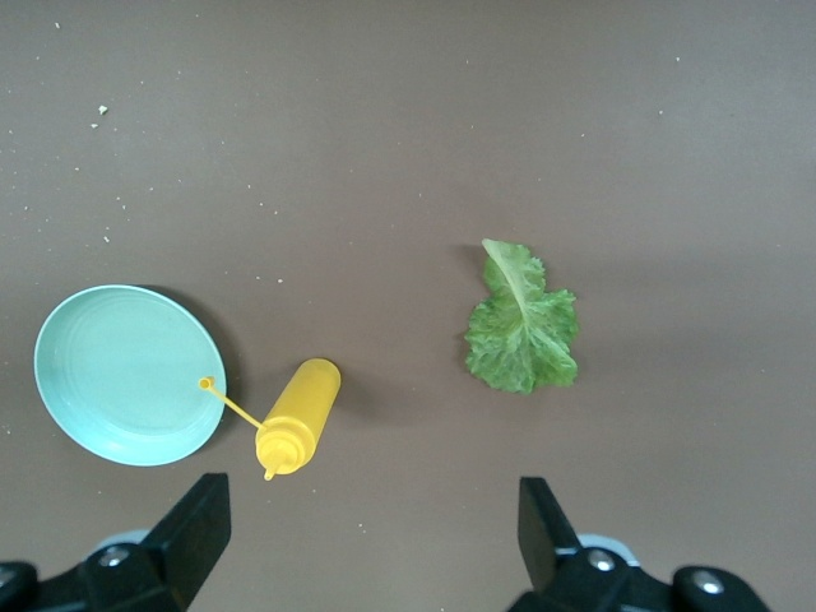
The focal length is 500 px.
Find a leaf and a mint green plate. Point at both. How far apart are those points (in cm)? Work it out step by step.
Leaf: at (523, 330), depth ≈ 48.4 cm
Mint green plate: at (123, 356), depth ≈ 51.9 cm
Difference in the image plane ≈ 41.6 cm
Depth difference = 51.9 − 48.4 = 3.5 cm
Distance = √(difference in the image plane² + depth difference²) = √(41.6² + 3.5²) = 41.7 cm
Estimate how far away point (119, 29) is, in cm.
44.7
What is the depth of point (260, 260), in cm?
49.5
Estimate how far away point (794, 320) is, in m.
0.495
